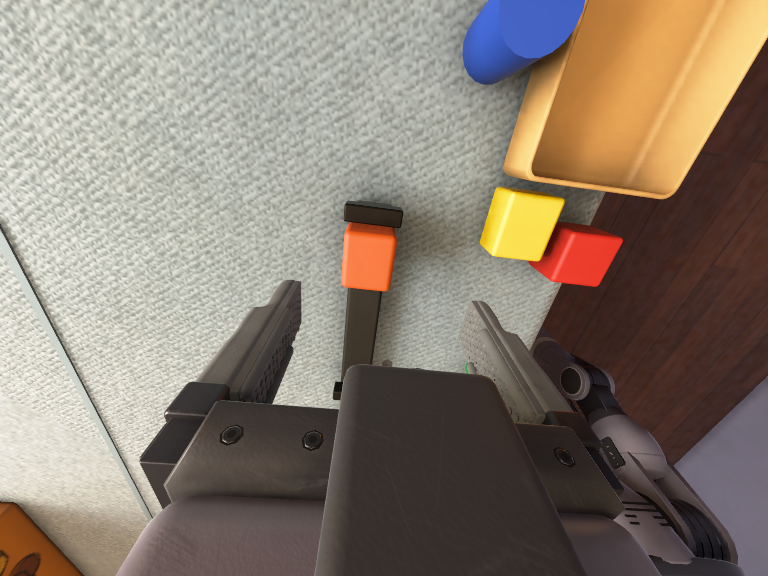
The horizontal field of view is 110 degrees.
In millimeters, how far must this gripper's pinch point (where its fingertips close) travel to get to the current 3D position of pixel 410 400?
110

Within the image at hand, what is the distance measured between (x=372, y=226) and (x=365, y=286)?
0.053 m

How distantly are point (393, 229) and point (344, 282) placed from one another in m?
0.064

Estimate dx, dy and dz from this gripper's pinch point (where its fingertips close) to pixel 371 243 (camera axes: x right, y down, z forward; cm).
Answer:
(-1.0, -5.0, 6.2)

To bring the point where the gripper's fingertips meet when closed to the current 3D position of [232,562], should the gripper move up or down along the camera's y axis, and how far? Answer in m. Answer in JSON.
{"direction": "down", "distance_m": 0.029}

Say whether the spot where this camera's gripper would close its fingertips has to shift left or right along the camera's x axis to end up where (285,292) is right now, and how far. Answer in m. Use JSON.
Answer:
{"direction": "left", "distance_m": 0.049}

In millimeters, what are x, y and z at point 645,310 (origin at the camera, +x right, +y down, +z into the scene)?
(1223, 105, 1264)

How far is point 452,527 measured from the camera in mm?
33

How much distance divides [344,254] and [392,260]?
0.040 meters

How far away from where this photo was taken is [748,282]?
3.945ft

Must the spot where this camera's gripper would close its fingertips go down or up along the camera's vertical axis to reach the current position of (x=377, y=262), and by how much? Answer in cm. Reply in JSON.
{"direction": "up", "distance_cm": 3.5}

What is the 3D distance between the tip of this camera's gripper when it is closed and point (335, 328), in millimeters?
196

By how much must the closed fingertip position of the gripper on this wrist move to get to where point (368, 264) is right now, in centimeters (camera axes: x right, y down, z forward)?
(-1.3, -3.3, 7.0)

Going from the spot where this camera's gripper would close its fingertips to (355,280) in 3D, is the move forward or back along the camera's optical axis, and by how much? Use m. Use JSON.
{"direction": "forward", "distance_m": 0.077}

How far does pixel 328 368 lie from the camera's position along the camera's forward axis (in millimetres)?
371

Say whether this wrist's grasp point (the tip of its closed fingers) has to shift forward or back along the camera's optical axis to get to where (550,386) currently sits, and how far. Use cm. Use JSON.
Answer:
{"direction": "back", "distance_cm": 5.7}

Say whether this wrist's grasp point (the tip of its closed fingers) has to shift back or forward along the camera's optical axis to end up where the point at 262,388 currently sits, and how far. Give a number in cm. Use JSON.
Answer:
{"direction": "back", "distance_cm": 5.5}

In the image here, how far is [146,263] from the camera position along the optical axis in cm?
29.7

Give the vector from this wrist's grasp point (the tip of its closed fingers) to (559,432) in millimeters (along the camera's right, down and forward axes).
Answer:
(47, 25, -85)

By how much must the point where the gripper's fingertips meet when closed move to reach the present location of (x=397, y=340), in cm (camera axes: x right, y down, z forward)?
(1.7, 5.4, 19.2)
